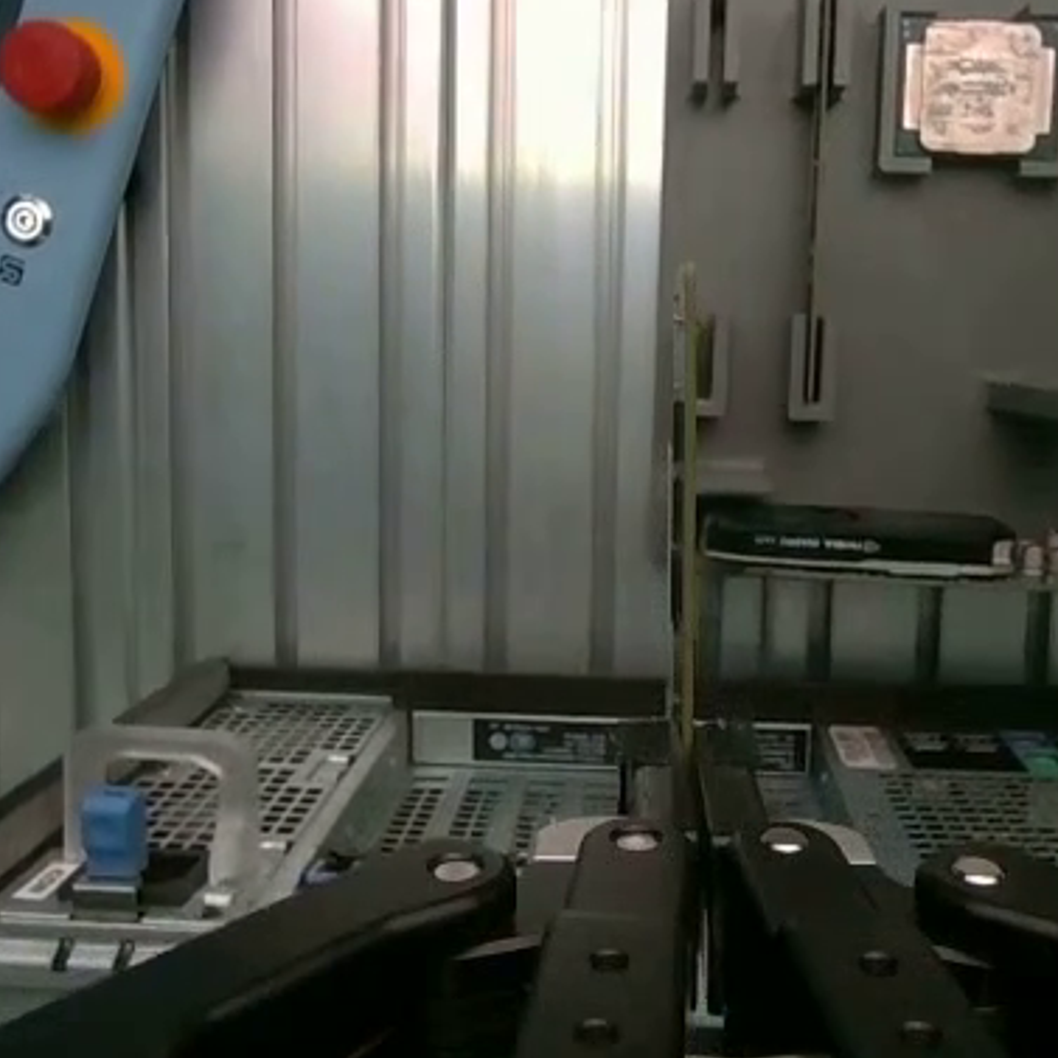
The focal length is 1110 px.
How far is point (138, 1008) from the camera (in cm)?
7.8
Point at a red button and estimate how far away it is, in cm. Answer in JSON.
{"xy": [49, 65], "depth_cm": 34.5}
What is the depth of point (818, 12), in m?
0.36
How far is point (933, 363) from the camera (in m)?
0.39
